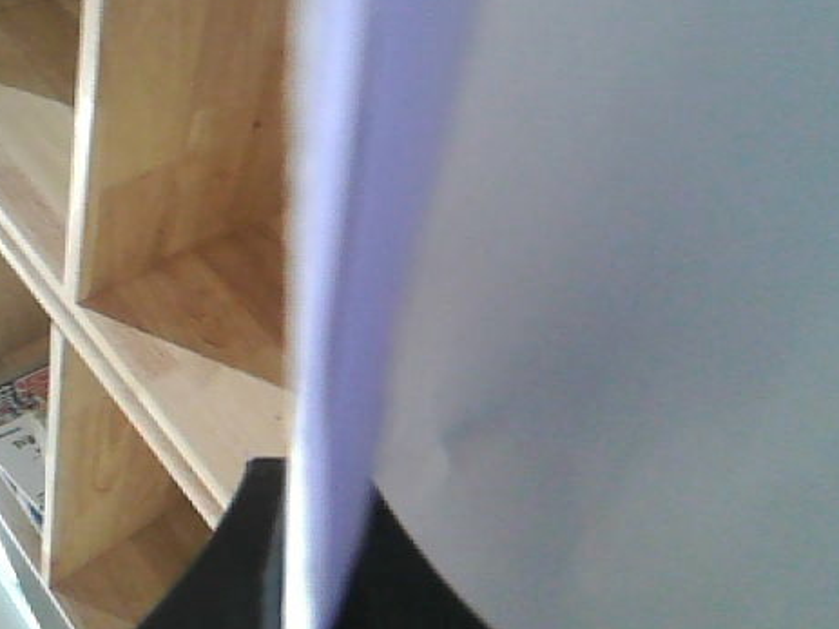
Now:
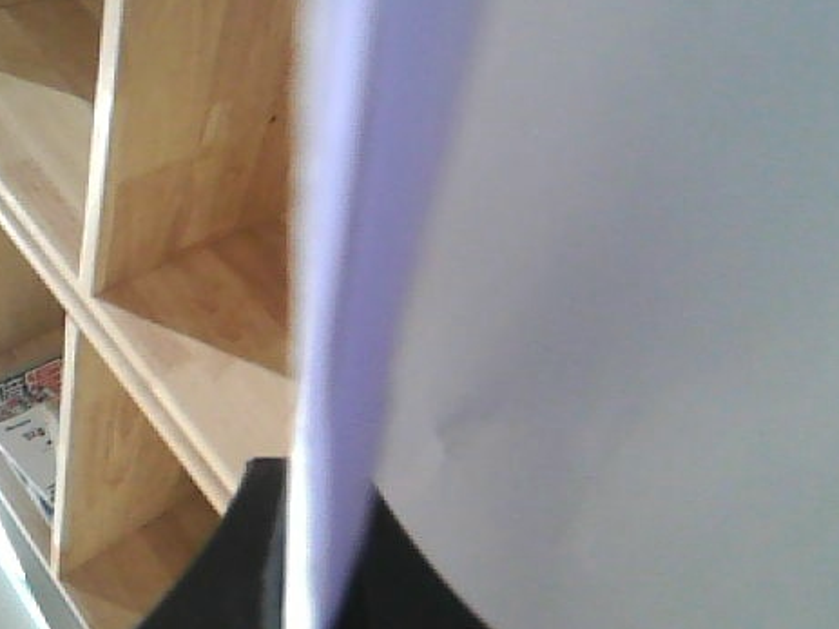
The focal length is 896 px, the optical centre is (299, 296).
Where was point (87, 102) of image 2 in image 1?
[71, 108]
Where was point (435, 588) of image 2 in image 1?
on the gripper
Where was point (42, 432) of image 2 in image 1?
[32, 440]
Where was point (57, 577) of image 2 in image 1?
[47, 586]
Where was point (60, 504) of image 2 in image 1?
[50, 512]
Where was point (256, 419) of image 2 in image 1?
[243, 427]
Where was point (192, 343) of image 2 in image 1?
[179, 350]
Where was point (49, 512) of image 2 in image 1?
[39, 520]
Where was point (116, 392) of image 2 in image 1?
[103, 400]
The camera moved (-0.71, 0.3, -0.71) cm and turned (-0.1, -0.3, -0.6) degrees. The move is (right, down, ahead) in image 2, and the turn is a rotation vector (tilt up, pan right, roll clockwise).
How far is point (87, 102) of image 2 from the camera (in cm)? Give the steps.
Match in image 1: (71, 108)
Lens distortion: small
With the camera's turn undone = (71, 108) rotated by (0.1, 0.3, 0.6) degrees = (78, 104)
Parallax in x = 78 - 87 = -9 px, too small to triangulate
Depth by eye: about 87.0 cm
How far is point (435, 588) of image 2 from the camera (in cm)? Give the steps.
Match in image 1: it moves with the camera, so can't triangulate
Depth by eye: about 8.5 cm
